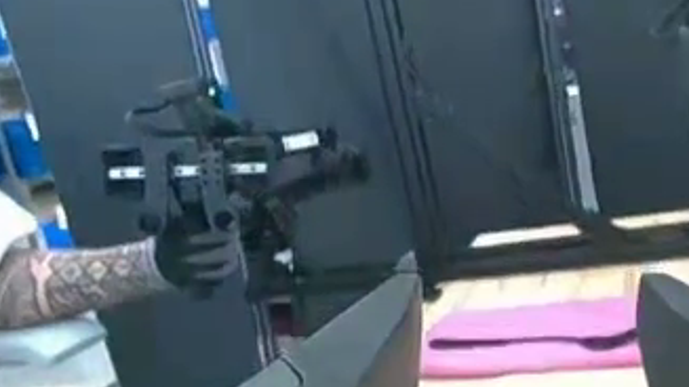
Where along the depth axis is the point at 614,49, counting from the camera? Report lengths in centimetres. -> 127.1 cm
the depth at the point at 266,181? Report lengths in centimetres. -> 70.6 cm
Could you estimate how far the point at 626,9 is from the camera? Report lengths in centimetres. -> 124.4 cm
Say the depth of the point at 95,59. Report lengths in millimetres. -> 1880 mm
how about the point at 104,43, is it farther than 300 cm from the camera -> no
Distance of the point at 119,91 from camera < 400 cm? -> yes
